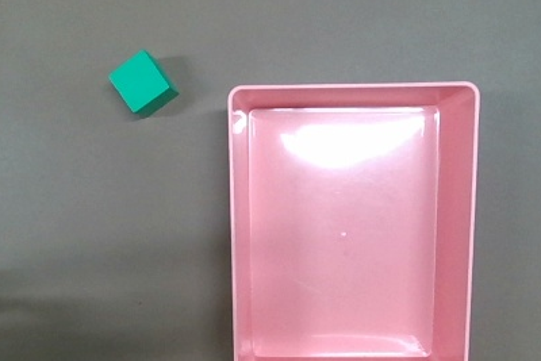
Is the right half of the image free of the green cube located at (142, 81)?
Yes

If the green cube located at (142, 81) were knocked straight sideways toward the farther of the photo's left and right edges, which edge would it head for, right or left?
Right

